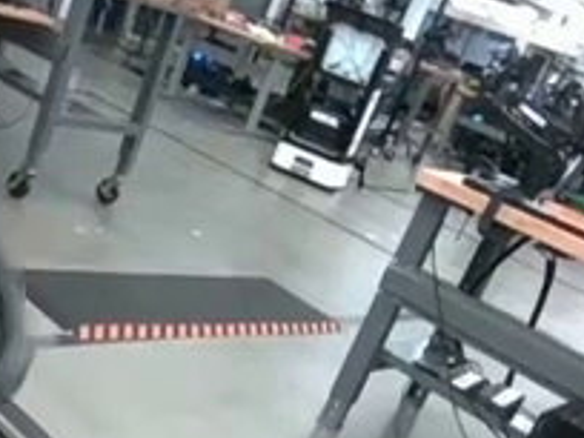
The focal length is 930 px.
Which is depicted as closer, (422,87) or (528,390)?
(528,390)

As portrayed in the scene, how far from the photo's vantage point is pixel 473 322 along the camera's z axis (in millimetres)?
2726

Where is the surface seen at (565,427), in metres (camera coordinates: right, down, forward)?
(0.620, 0.491, 2.275)

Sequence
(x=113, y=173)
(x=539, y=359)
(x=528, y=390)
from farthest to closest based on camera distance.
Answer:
(x=113, y=173) > (x=528, y=390) > (x=539, y=359)

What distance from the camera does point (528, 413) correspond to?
2861 mm

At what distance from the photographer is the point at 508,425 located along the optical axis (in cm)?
284.2

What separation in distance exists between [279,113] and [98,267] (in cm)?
321.1

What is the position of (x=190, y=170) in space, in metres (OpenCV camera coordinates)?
(-0.603, -0.280, 5.436)

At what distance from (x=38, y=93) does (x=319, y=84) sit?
2.45 meters

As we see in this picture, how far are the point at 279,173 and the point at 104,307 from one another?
10.695 feet

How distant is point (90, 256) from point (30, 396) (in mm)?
1191

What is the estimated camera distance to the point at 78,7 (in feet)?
12.19

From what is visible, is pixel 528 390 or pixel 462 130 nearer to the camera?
pixel 528 390

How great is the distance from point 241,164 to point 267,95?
0.59 m

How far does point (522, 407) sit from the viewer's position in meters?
2.88

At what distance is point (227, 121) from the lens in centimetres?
660.2

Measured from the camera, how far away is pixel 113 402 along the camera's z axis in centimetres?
249.5

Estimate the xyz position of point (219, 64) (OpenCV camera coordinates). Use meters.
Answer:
(-0.537, -1.068, 6.658)

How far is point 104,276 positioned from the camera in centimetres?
335.4

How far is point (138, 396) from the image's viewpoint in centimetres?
259.9

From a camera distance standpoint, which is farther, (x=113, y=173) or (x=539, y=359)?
(x=113, y=173)

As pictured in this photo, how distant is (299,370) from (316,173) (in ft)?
10.43

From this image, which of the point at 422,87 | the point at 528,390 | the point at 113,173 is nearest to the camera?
the point at 528,390
